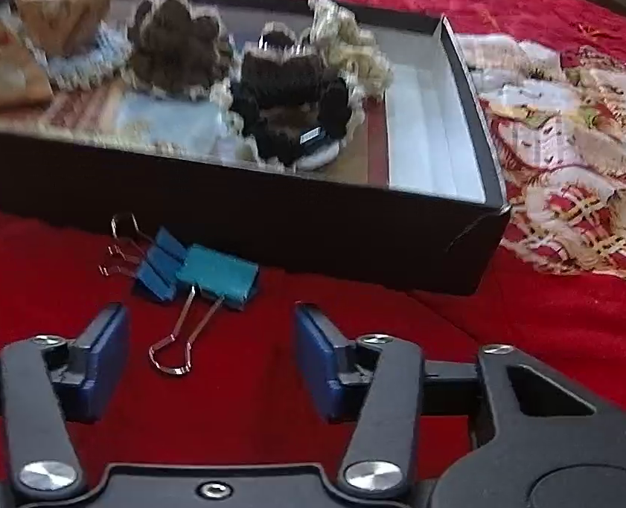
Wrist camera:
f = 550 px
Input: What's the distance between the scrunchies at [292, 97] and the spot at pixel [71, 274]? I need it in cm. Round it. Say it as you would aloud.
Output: Fourteen centimetres.
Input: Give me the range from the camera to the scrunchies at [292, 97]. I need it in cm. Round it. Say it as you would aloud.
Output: Twenty-six centimetres.
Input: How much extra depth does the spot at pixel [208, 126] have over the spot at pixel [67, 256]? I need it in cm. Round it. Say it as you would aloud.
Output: Seven centimetres.
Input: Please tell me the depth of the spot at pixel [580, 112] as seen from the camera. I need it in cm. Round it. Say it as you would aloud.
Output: Thirty-four centimetres.
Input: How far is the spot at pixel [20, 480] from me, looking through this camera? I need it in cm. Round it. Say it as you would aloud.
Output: Five centimetres.
